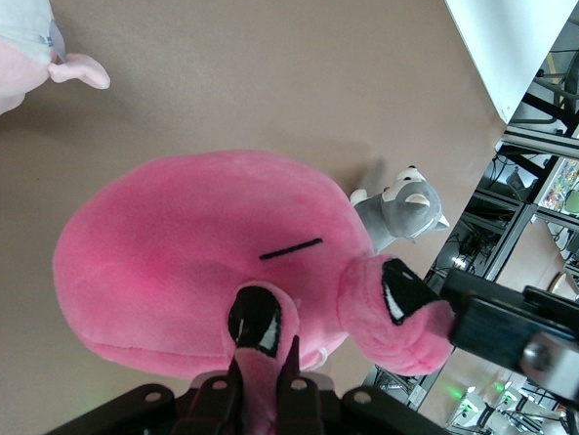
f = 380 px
In camera coordinates, pixel <546, 311> has a depth of 188 mm.
The picture puts pixel <394, 187> at a depth of 686 mm.
A string stretched from pixel <546, 311> to pixel <261, 225> would measure 151 mm.
